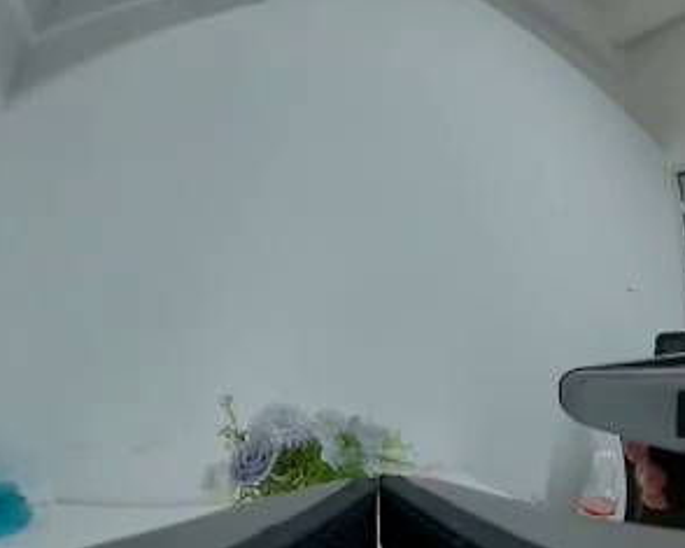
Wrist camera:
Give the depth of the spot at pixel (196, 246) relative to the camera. 71.1 centimeters.
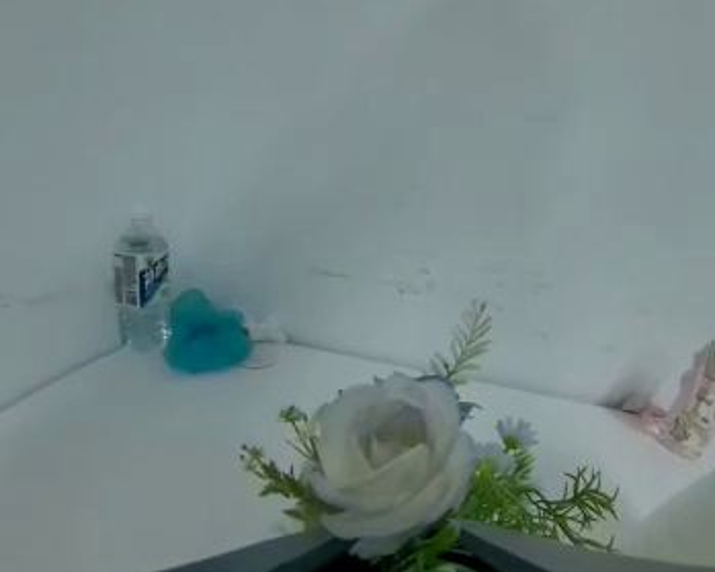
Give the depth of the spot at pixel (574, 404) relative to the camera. 40.8 centimeters.
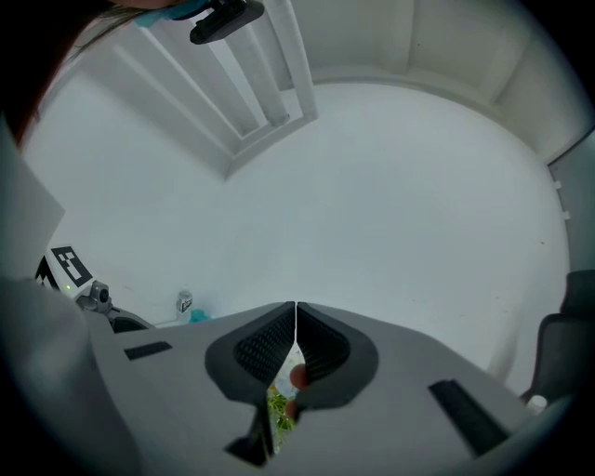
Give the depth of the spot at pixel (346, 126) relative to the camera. 63.5 centimeters.
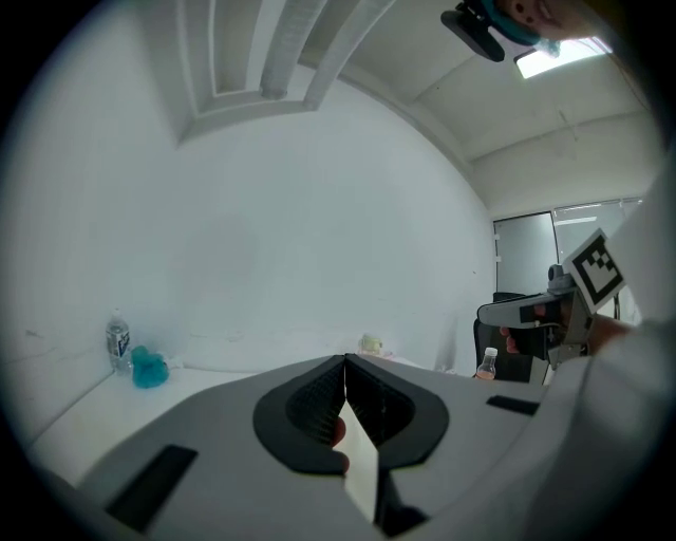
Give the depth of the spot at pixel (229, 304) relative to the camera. 47.0 centimeters.
